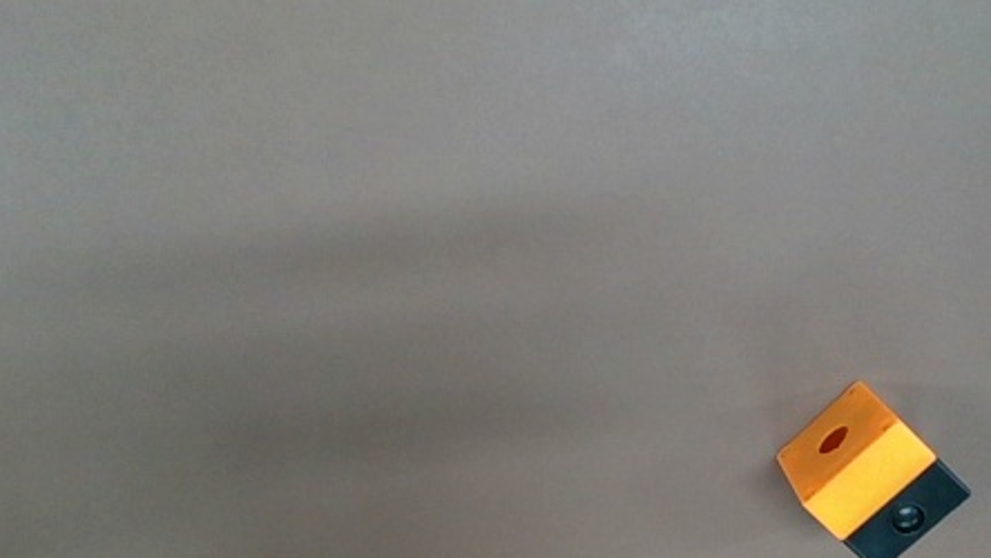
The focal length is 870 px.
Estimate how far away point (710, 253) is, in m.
0.508
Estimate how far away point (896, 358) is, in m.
0.527
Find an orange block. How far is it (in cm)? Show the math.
Position in the image: (858, 456)
Edges: (804, 504), (898, 418)
Size in the image = √((898 - 804)² + (504 - 418)²) = 127 px
True size ≈ 6.9 cm
Distance = focal length × true size / size in the image = 870 × 6.9 / 127 = 47.3 cm
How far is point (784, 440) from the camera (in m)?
0.545
